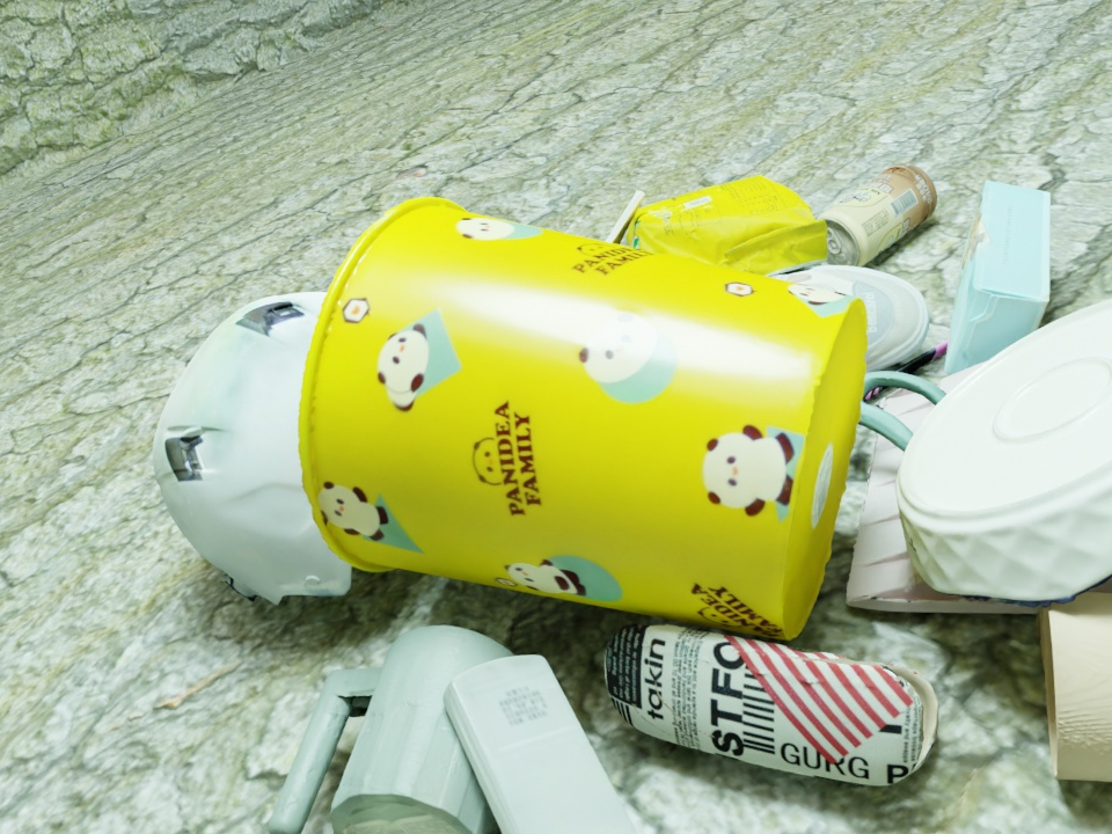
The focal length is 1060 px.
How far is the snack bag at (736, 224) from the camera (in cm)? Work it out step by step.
Opposite edges: (635, 210), (826, 252)
Actual span ~ 17.2 cm
Span in the image = sqrt((826 - 635)**2 + (252 - 210)**2) = 196 px
Depth = focal length * actual span / span in the image = 1060 * 17.2 / 196 = 93.0 cm
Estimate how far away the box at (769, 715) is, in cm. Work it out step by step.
Opposite edges: (605, 673), (933, 737)
Actual span ~ 17.1 cm
Span in the image = sqrt((933 - 605)**2 + (737 - 673)**2) = 334 px
Depth = focal length * actual span / span in the image = 1060 * 17.1 / 334 = 54.3 cm
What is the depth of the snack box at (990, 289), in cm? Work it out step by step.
Opposite edges: (994, 181), (958, 371)
Actual span ~ 14.2 cm
Span in the image = sqrt((994 - 958)**2 + (371 - 181)**2) = 193 px
Depth = focal length * actual span / span in the image = 1060 * 14.2 / 193 = 78.0 cm
